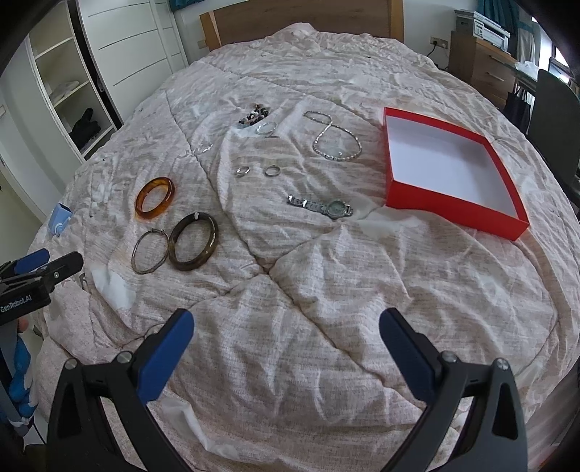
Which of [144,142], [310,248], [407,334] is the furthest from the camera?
[144,142]

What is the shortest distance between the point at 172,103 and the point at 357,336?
88.4 centimetres

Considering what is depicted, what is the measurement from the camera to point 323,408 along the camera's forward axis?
124 millimetres

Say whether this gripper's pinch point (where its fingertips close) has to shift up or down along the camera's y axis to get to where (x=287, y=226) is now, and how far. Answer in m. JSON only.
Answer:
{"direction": "up", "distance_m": 0.055}

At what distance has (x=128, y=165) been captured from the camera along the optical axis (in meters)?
0.371

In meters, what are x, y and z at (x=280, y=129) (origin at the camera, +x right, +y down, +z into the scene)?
(-0.010, -0.186, 0.325)

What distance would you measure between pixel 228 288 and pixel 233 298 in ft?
0.051

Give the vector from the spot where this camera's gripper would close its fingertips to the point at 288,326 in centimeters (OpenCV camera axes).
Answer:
(0.0, 2.6, 3.3)

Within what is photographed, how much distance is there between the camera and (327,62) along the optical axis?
0.633 meters

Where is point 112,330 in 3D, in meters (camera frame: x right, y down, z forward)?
(-0.219, 0.108, 0.199)

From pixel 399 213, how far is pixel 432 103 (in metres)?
0.428

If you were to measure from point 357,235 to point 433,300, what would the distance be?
0.095 m

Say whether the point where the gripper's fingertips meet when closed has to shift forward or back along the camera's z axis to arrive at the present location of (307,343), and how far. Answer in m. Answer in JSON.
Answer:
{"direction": "forward", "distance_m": 0.022}

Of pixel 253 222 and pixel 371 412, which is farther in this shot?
pixel 253 222

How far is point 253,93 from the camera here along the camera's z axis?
1.534 feet

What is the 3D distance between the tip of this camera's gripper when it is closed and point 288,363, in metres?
0.052

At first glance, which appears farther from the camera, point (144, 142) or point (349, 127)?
point (144, 142)

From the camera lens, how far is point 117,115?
0.867 metres

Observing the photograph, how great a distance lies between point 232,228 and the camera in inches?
9.75

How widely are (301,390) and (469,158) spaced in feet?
1.342

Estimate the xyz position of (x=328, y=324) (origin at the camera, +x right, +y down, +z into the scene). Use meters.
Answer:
(0.031, 0.059, 0.156)

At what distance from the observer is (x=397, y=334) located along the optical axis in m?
0.081

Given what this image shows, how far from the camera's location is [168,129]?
44.5 cm

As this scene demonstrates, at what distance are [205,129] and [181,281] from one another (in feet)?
1.074

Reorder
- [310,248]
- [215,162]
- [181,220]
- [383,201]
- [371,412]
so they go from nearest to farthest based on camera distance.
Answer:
[371,412] → [310,248] → [383,201] → [181,220] → [215,162]

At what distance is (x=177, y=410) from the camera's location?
0.480 ft
